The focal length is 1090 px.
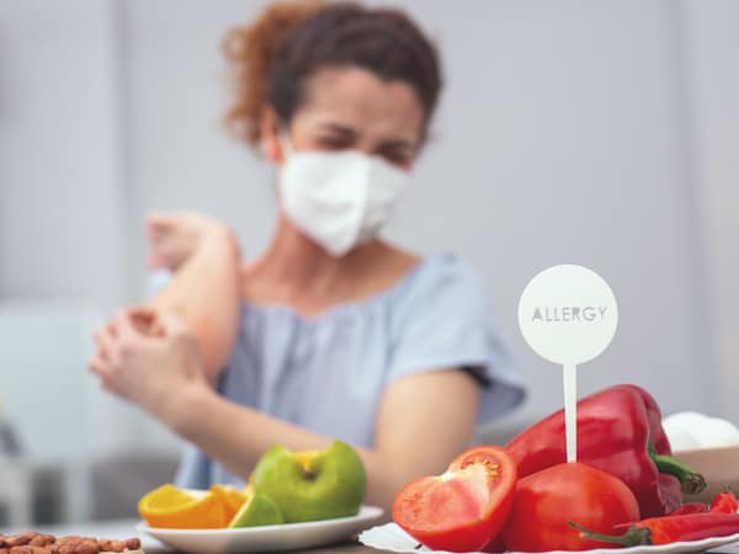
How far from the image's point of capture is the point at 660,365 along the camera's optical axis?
4.37 m

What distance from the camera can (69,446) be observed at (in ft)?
15.1

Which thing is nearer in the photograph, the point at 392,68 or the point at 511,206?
the point at 392,68

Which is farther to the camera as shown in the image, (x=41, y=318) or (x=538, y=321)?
(x=41, y=318)

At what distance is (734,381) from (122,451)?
8.25 feet

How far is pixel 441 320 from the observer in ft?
5.20

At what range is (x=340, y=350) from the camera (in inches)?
65.1

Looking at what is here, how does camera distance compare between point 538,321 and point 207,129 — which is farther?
point 207,129

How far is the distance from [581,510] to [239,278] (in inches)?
43.5

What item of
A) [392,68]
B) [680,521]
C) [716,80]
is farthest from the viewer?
[716,80]

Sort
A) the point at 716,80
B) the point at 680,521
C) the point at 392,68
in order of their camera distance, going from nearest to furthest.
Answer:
the point at 680,521 → the point at 392,68 → the point at 716,80

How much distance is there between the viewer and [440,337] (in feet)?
5.10

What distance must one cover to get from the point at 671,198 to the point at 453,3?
4.01ft

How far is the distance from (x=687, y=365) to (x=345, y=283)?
299cm

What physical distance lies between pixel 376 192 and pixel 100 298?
3424 millimetres

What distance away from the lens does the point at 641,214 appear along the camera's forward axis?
14.3 ft

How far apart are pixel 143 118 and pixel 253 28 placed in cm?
316

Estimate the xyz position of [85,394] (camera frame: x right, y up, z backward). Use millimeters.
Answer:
(-1214, -503, -4666)

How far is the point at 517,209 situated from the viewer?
445cm

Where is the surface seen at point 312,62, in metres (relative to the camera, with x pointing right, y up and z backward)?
(-0.09, 0.33, -1.68)

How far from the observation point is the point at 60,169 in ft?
16.1

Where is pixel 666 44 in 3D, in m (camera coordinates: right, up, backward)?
(1.20, 0.94, -4.40)

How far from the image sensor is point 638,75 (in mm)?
4394
